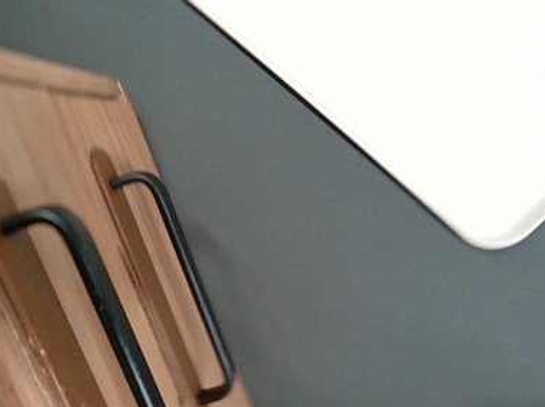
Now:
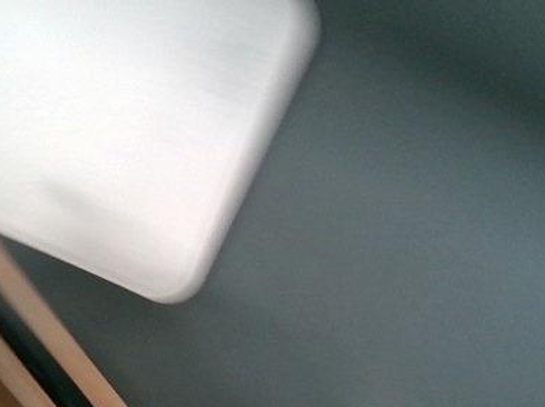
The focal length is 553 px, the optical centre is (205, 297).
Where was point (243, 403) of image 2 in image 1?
[505, 378]
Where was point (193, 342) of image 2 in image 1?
[486, 302]
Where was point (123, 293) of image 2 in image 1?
[437, 230]
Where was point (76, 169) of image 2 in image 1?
[452, 85]
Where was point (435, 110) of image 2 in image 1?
out of view
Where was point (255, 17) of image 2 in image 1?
out of view
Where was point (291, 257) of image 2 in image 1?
out of view
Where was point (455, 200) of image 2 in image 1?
out of view
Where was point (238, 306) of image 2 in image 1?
out of view
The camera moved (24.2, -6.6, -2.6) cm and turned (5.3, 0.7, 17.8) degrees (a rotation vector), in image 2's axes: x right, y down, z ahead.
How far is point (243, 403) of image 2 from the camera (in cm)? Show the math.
Same point in image 1: (505, 378)
Lens distortion: small
Corrected for the turn = (505, 378) rotated by (-5.3, -0.7, -17.8) degrees = (518, 334)
Shift in x = 518 - 243 = 275 px
Pixels from centre = 518 - 205 = 313 px
Depth = (focal length * move right - pixels from centre * move ahead) / shift = (553 * 24.2 - 313 * (-2.6)) / 275 = (13382.6 - (-813.8)) / 275 = 14196.4 / 275 = 51.6 cm
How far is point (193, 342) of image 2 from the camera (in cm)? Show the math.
Same point in image 1: (486, 302)
Lens distortion: small
Corrected for the turn = (486, 302) rotated by (-5.3, -0.7, -17.8) degrees = (473, 268)
Shift in x = 473 - 193 = 280 px
Pixels from centre = 473 - 205 = 268 px
Depth = (focal length * move right - pixels from centre * move ahead) / shift = (553 * 24.2 - 268 * (-2.6)) / 280 = (13382.6 - (-696.8)) / 280 = 14079.4 / 280 = 50.3 cm
